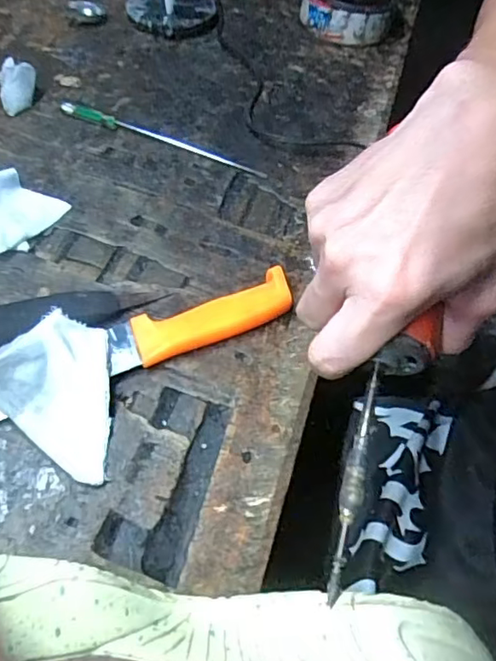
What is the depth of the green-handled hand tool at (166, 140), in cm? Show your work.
Edge pixels: (60, 107), (262, 173)
Physical size parallel to the image plane: about 18.8 cm
Size in the image = sqrt((262 - 60)^2 + (173 - 107)^2) = 213 px
Focal length: about 550 px
Depth = focal length * physical size / size in the image = 550 * 18.8 / 213 = 48.5 cm
